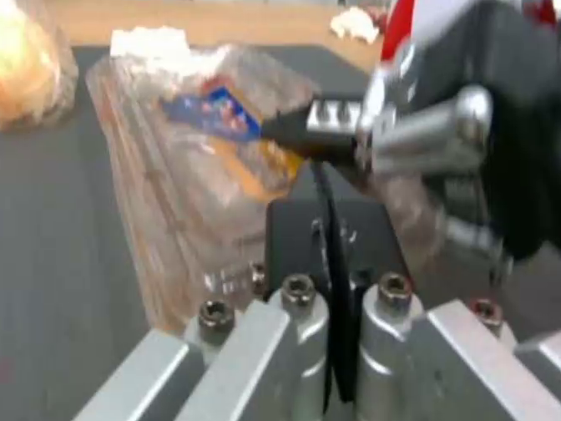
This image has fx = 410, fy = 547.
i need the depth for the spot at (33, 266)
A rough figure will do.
About 6 inches
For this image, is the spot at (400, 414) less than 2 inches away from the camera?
No
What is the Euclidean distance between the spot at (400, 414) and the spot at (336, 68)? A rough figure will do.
About 15 inches
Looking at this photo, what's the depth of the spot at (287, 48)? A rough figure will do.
About 19 inches
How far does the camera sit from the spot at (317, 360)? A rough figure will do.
About 4 inches
